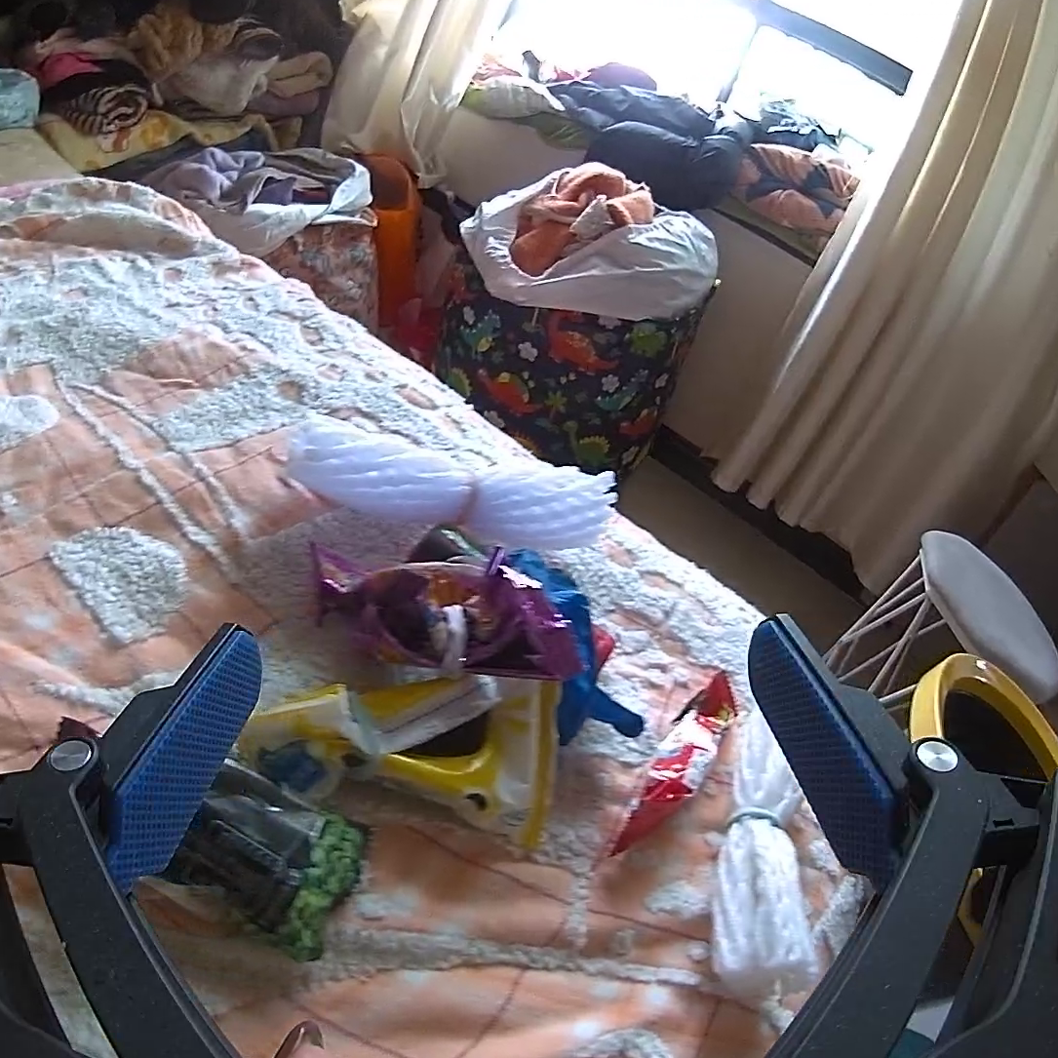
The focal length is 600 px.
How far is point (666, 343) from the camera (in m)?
1.052
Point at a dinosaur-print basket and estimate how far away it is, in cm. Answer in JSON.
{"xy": [575, 385], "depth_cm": 107.5}
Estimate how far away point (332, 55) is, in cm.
132.9
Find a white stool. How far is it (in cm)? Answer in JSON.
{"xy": [955, 588], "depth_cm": 63.0}
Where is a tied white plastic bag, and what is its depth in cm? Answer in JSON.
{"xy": [537, 504], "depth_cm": 25.9}
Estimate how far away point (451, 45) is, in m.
1.250
